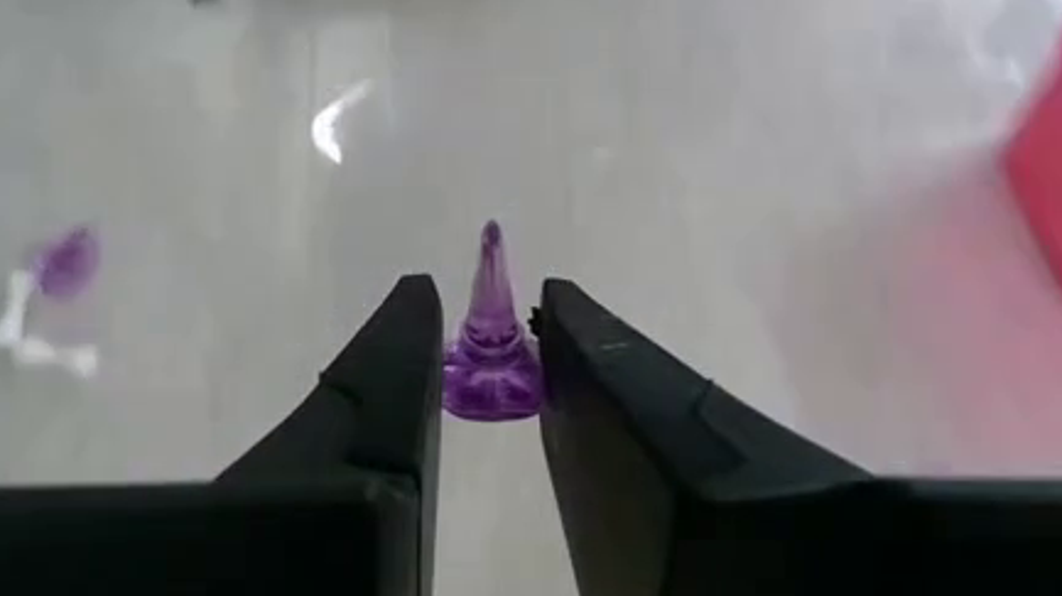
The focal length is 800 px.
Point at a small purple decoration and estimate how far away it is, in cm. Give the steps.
Location: (67, 258)
Opposite edges: (38, 282), (98, 249)
Span in the image = sqrt((98 - 38)^2 + (282 - 249)^2) = 68 px
Real span ≈ 2.1 cm
Depth = focal length * real span / span in the image = 800 * 2.1 / 68 = 24.7 cm
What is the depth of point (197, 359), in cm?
24.2
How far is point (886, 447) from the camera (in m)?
0.225
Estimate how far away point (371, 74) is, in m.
0.301
